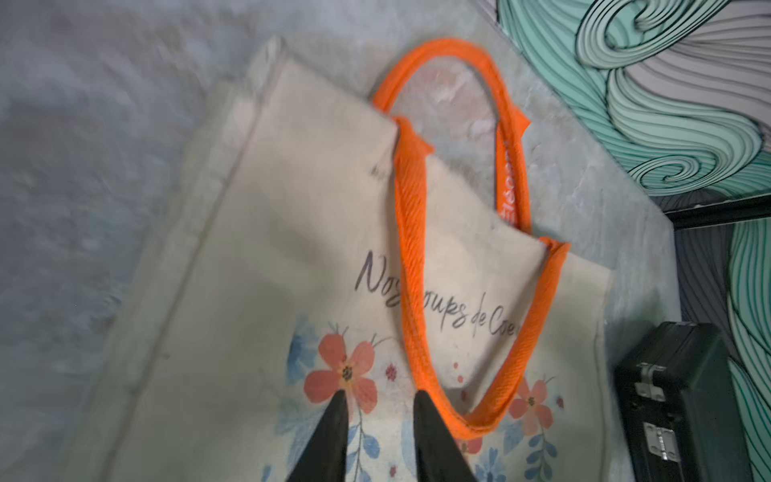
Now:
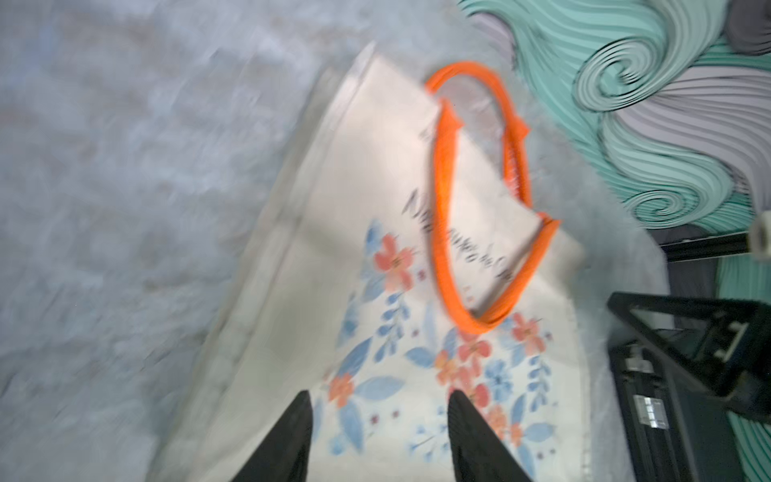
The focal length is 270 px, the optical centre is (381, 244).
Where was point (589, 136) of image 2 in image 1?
[591, 100]
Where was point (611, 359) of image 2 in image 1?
[618, 383]
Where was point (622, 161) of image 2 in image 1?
[630, 126]
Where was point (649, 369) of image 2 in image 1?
[662, 397]
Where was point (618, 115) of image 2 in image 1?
[629, 71]
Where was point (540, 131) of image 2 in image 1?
[532, 110]
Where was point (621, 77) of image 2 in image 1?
[636, 23]
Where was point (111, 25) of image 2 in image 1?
out of view
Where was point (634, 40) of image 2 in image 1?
out of view
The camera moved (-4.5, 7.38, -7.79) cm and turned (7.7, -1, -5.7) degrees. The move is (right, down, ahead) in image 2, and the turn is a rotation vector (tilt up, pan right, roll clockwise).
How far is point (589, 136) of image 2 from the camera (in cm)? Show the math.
Match in image 1: (591, 100)
Lens distortion: small, but non-square pixels can throw off triangulation
Depth by eye: about 50.3 cm
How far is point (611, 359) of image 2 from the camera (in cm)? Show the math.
Match in image 1: (618, 383)
Lens distortion: small, but non-square pixels can throw off triangulation
Depth by eye: about 37.0 cm
